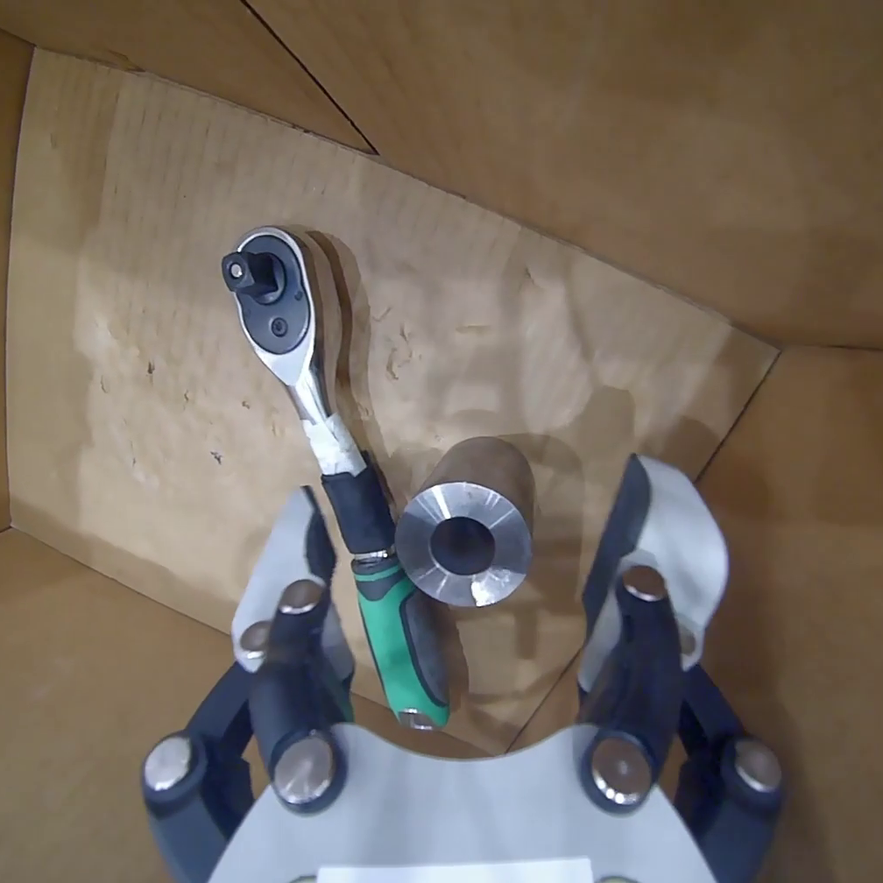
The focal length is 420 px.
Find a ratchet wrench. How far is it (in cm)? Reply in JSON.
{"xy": [279, 280], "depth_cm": 12.6}
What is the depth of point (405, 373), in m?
0.153
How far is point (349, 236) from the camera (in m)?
0.140
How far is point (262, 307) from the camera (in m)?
0.129
